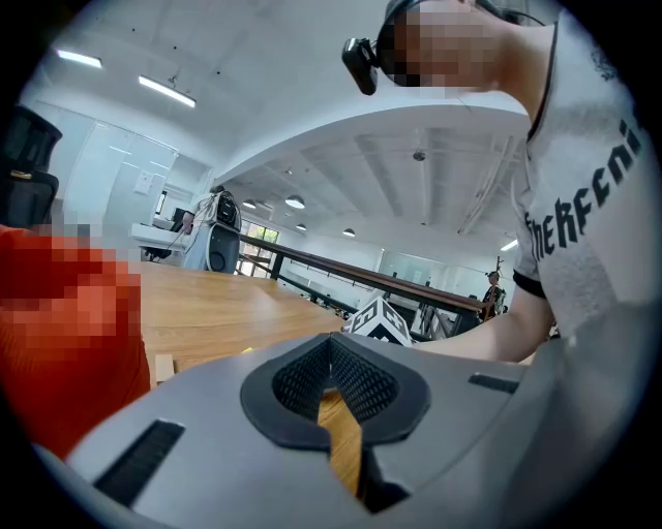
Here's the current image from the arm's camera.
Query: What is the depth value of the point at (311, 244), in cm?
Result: 575.0
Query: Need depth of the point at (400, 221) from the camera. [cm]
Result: 490.7
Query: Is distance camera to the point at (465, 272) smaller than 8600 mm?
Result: yes
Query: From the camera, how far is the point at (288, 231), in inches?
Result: 228.3
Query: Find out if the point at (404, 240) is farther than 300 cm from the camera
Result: yes
